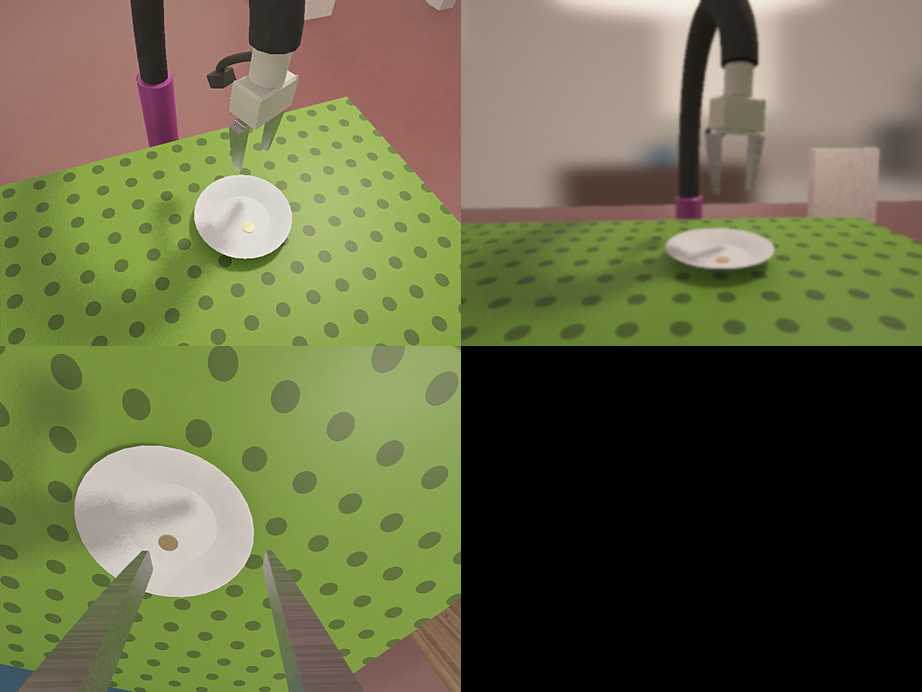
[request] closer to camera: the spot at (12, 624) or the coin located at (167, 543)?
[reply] the coin located at (167, 543)
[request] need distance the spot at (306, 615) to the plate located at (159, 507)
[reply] 18.0 centimetres
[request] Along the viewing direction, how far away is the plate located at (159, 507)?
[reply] 22.4 centimetres
